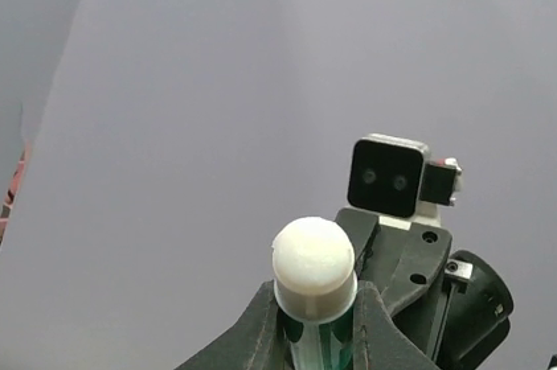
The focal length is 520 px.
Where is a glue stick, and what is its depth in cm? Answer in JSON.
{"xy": [312, 249], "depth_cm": 11.4}
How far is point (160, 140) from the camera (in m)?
0.791
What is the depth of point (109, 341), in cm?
84.7
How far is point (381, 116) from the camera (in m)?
0.757
